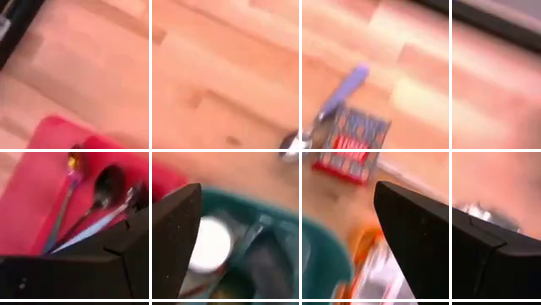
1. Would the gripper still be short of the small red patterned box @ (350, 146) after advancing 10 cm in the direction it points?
yes
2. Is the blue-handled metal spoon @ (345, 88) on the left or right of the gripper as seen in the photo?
right
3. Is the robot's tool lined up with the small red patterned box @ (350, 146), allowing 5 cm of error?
no
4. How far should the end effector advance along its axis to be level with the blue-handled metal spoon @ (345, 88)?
26.6 cm
